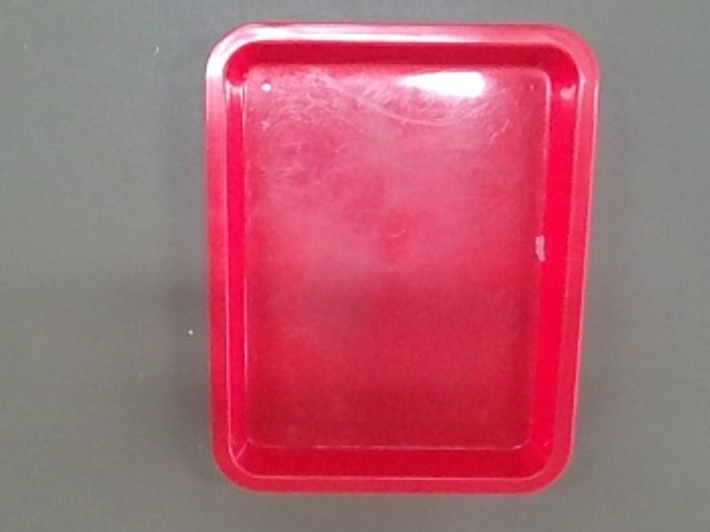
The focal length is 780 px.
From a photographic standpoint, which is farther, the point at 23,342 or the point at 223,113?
the point at 23,342

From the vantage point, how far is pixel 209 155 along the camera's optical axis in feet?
1.722

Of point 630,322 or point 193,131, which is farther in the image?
point 630,322

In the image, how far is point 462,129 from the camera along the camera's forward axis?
55.7 centimetres

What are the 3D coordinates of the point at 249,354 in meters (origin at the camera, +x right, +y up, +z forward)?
(-0.079, -0.066, 0.576)

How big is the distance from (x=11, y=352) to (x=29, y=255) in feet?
0.250

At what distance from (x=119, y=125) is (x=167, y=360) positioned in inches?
6.92

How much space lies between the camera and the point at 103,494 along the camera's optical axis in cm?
59.2

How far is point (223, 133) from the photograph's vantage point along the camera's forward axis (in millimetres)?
522

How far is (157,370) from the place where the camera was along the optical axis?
578mm

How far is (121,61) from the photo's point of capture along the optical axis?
54.0 centimetres

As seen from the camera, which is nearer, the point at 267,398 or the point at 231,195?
the point at 231,195

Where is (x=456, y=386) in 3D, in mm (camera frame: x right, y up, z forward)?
(76, -91, 588)

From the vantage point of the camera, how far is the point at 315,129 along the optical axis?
1.814ft

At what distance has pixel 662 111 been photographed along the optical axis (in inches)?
22.12

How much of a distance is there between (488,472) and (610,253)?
0.602ft

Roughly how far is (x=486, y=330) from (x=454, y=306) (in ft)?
0.100

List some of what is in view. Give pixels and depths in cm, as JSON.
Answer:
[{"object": "red tray", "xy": [400, 261], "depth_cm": 57.1}]
